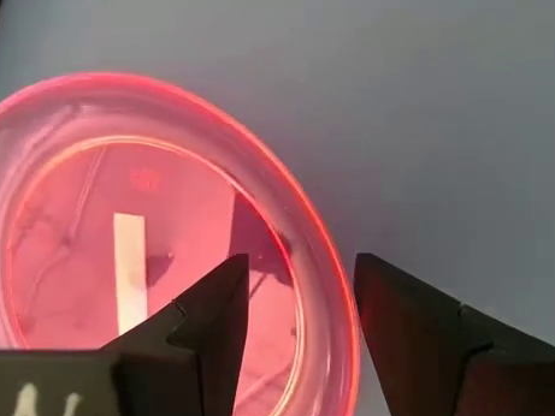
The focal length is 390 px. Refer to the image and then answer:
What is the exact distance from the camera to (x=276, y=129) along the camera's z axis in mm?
103

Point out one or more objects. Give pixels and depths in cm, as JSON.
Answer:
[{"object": "small translucent pink plate", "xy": [122, 231], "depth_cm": 12.5}]

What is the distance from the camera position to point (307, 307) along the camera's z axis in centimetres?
11.2

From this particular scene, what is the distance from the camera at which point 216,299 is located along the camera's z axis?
7.6 cm

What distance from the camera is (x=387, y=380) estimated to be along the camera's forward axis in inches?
3.48

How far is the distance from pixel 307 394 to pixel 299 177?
66 millimetres

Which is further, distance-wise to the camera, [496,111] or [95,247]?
[95,247]

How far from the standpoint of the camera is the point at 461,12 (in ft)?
0.29

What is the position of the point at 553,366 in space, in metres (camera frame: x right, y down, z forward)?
(0.031, 0.018, 0.043)

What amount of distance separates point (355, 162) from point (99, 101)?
0.08 m

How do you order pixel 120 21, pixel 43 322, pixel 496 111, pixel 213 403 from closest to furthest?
pixel 213 403 → pixel 496 111 → pixel 120 21 → pixel 43 322

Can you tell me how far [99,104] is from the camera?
0.372ft

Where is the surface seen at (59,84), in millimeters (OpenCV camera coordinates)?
(-63, -36, 111)

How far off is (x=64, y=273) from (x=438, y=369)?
0.12 metres

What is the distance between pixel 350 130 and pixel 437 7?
3.3cm

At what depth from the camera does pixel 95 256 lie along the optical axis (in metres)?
0.13

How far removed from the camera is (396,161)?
9.6 centimetres

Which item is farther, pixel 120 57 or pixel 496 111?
pixel 120 57
